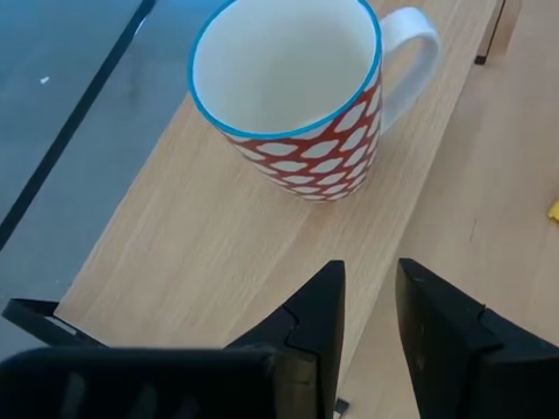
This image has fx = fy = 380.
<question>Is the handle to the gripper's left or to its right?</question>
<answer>right</answer>
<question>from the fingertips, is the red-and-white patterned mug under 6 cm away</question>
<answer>no</answer>
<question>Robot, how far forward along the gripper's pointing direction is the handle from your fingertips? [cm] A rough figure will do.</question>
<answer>9 cm</answer>
